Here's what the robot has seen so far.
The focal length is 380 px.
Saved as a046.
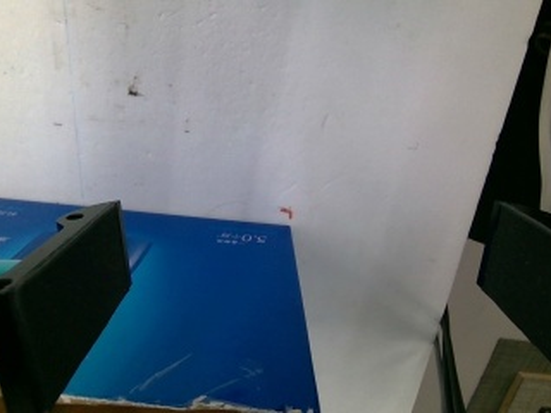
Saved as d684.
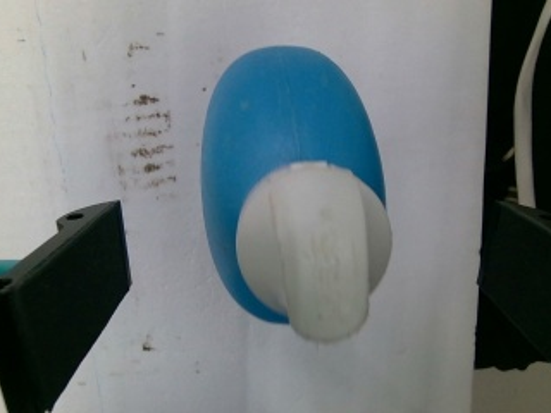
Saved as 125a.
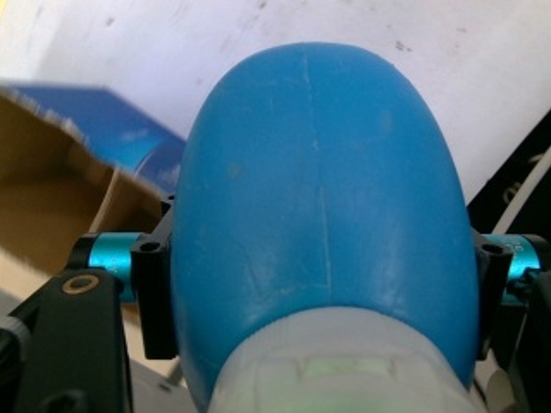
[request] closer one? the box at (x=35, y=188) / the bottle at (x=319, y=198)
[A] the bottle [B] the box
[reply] A
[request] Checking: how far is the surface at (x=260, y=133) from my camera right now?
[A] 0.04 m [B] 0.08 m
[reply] B
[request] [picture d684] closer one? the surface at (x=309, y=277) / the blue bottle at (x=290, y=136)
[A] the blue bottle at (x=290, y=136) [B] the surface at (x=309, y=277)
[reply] B
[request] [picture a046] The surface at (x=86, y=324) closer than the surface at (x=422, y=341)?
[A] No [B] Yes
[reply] B
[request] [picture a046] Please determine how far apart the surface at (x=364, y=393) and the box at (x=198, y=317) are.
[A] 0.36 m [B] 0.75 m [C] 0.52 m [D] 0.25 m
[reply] D
